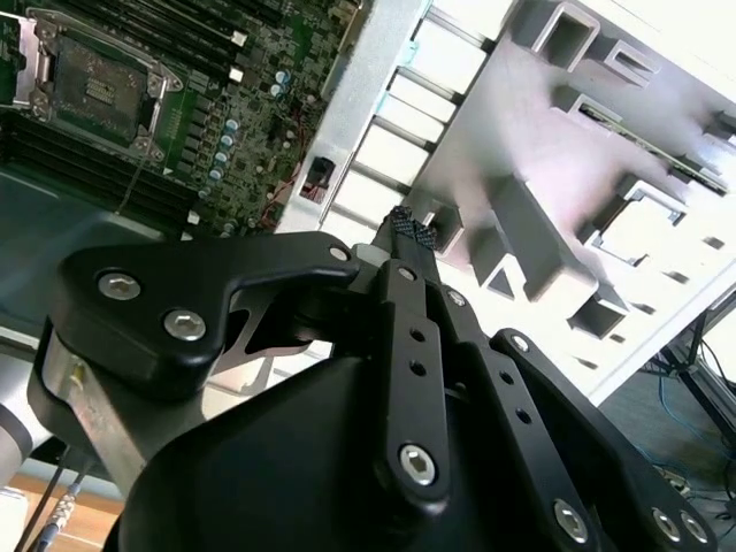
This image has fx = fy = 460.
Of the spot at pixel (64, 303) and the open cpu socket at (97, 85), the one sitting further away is the open cpu socket at (97, 85).
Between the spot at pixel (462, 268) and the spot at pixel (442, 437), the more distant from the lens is the spot at pixel (462, 268).
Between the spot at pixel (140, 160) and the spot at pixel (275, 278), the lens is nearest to the spot at pixel (275, 278).
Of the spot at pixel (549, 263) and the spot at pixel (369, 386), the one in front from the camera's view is the spot at pixel (369, 386).
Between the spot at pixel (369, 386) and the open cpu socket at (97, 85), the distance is 332 mm.
